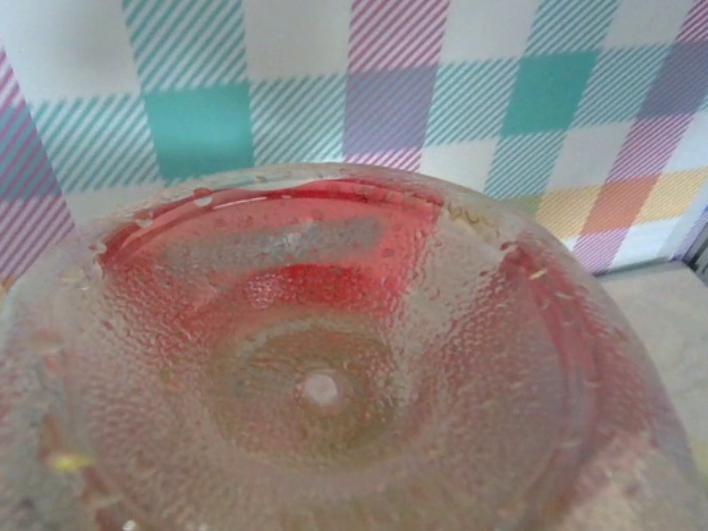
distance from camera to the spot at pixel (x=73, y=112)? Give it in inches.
15.9 in

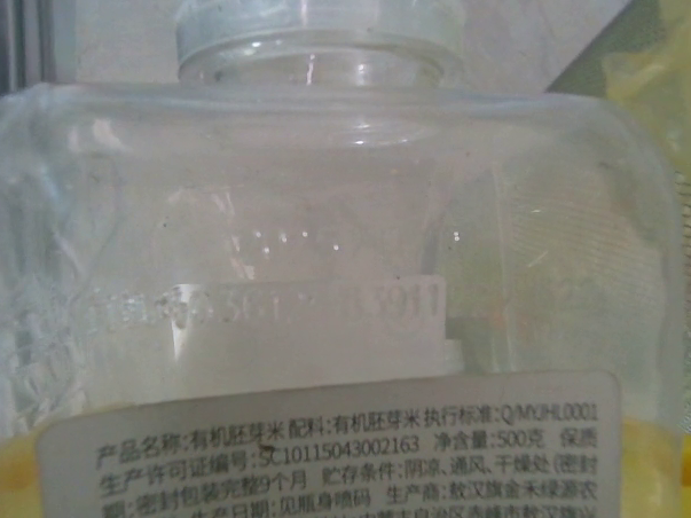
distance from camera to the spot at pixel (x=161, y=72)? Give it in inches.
12.8 in

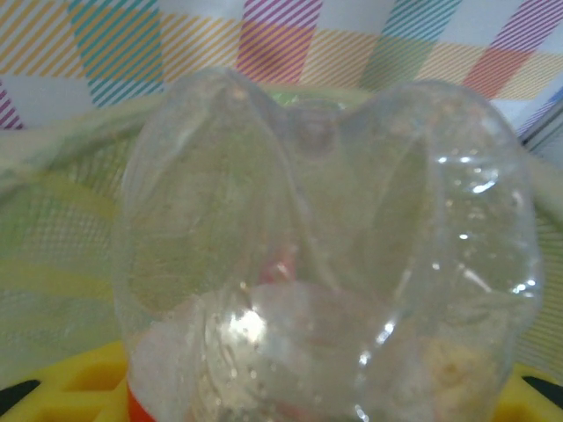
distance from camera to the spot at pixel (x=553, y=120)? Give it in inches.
24.9 in

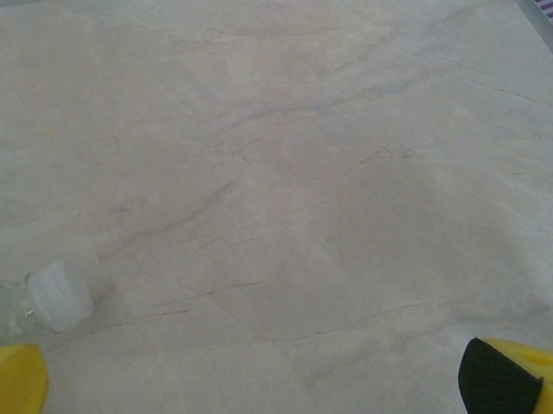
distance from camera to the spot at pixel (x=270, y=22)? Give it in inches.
13.8 in

